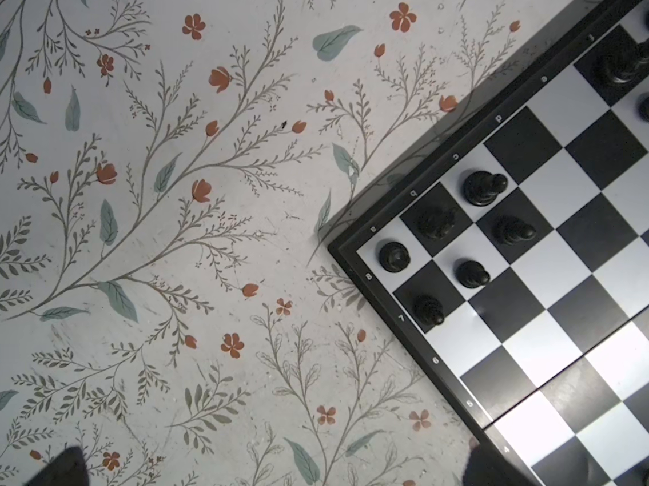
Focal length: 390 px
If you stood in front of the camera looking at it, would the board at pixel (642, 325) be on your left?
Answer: Yes.
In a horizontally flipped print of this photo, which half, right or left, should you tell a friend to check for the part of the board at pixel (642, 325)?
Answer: Left.
